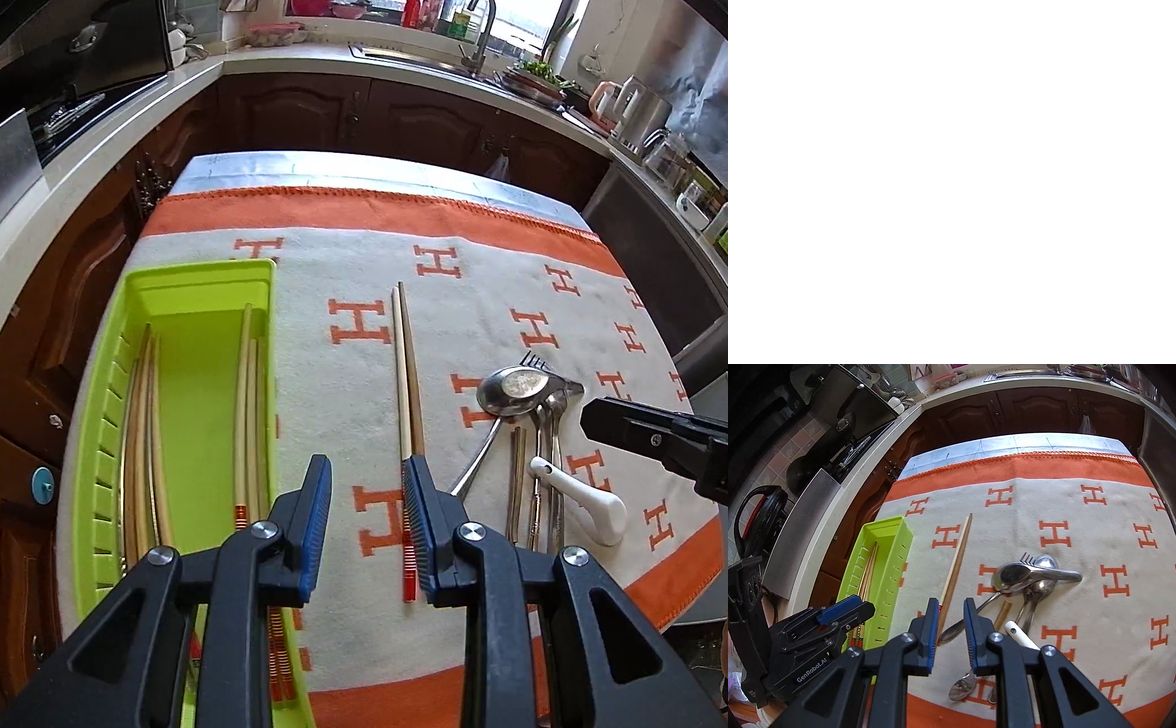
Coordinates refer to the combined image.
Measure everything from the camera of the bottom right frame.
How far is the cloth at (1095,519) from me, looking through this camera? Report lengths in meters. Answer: The cloth at (1095,519) sits about 0.204 m away.
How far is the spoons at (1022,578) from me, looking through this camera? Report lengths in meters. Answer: The spoons at (1022,578) sits about 0.192 m away.
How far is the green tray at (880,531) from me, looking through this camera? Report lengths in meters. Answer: The green tray at (880,531) sits about 0.352 m away.
